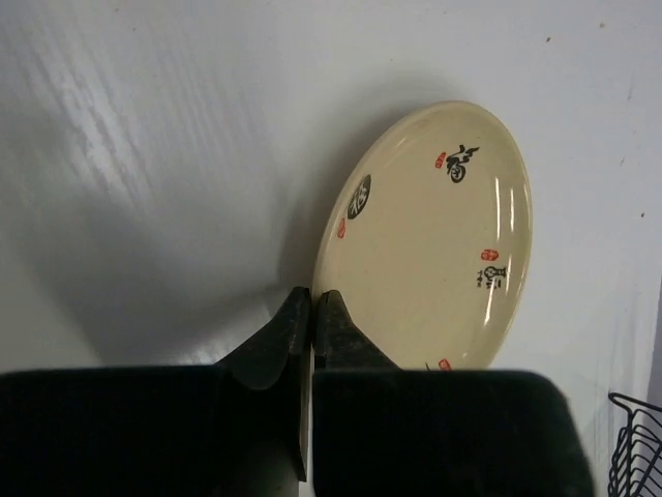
**Question:** Which object has the greater depth, the spot at (208,340) or the beige plate near (434,238)?
Options: the beige plate near (434,238) | the spot at (208,340)
**Answer:** the beige plate near (434,238)

**Question:** What's nearer the camera in this picture, the spot at (277,329) or the spot at (578,72)?
Options: the spot at (277,329) | the spot at (578,72)
**Answer:** the spot at (277,329)

**Question:** Give me the depth of the spot at (188,245).
Options: 20.7 inches | 5.0 inches | 42.1 inches | 10.2 inches
**Answer:** 5.0 inches

